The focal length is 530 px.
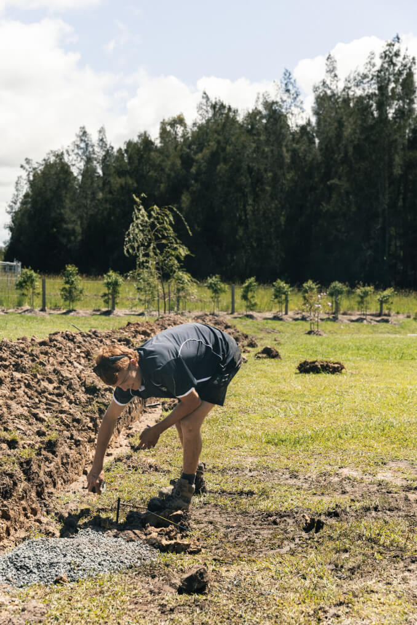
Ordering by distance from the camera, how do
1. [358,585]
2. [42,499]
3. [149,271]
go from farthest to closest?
[149,271]
[42,499]
[358,585]

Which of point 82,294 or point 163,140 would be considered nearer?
point 82,294

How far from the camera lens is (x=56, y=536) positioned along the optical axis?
149 inches

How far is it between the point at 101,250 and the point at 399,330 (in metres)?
32.5

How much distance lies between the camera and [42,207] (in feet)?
160

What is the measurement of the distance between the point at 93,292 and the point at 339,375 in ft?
49.6

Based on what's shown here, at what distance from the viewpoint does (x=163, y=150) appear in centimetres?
4544

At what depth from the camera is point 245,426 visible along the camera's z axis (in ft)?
21.7

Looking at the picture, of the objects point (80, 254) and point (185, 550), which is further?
point (80, 254)

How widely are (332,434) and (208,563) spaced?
3.15 meters

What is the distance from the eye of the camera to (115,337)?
966 cm

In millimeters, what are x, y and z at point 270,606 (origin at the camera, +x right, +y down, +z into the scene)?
(349, 1659, 3010)

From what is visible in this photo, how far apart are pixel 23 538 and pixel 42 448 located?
1107 mm

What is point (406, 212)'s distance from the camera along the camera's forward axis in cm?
3744

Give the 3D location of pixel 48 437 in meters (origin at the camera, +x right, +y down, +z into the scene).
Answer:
(-1.50, 1.18, 5.01)

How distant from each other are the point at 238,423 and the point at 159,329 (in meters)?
5.17

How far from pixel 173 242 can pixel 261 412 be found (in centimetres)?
1000

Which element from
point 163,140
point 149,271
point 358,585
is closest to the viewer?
point 358,585

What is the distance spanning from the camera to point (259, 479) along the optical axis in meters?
4.92

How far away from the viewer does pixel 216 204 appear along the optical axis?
138 feet

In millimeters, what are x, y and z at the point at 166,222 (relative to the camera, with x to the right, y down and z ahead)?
(-1243, -2689, 15969)

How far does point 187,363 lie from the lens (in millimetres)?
3924
